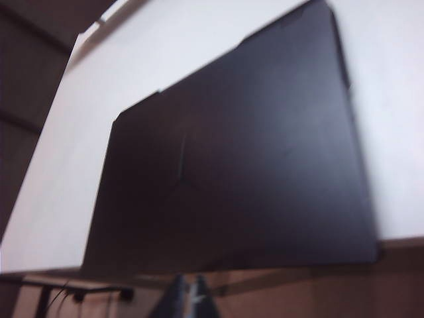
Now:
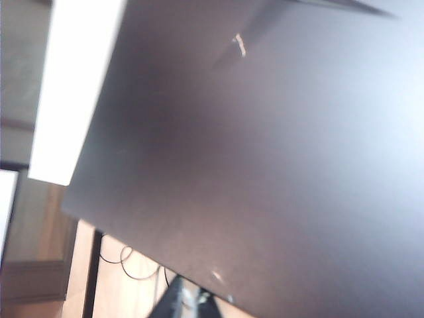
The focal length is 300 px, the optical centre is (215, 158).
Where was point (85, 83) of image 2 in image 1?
[56, 182]
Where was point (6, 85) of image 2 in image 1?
out of view
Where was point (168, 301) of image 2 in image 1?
on the gripper
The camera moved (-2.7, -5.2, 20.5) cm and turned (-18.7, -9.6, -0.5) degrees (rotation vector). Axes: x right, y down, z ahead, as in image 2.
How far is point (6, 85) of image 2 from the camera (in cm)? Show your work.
In image 1: out of view, so can't triangulate
Estimated depth ≈ 96.4 cm
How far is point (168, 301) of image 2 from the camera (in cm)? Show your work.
In image 1: it moves with the camera, so can't triangulate
Estimated depth ≈ 8.3 cm
